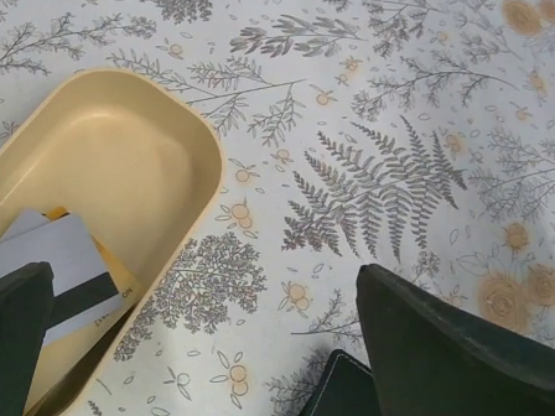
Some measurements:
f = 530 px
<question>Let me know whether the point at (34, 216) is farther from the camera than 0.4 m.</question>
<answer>No</answer>
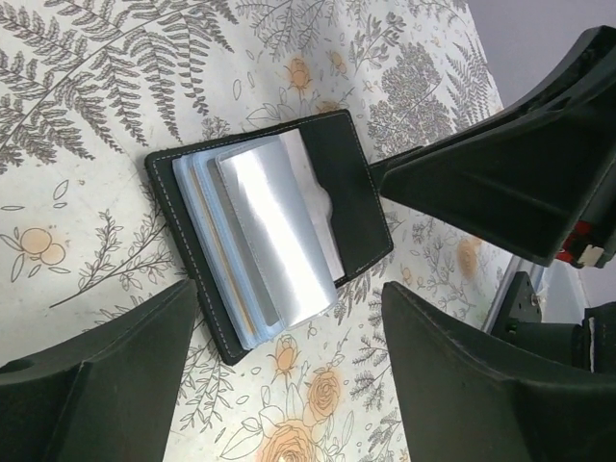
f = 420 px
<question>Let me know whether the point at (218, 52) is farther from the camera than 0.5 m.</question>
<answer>No</answer>
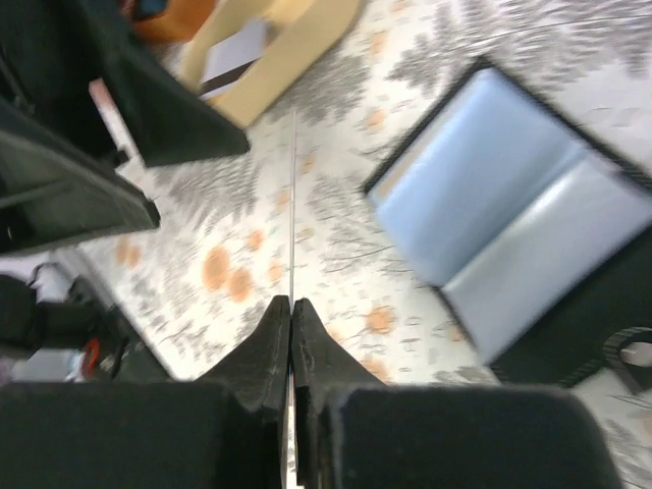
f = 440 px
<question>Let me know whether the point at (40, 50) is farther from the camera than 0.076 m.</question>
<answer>Yes</answer>
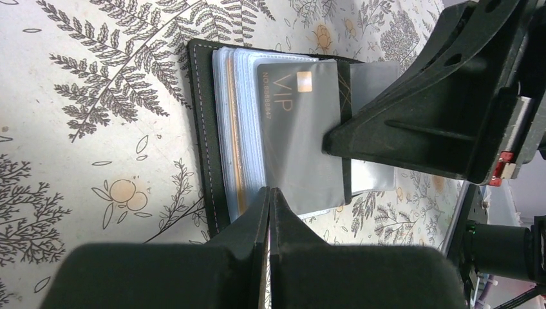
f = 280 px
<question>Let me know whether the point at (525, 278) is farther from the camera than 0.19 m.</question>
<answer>Yes</answer>
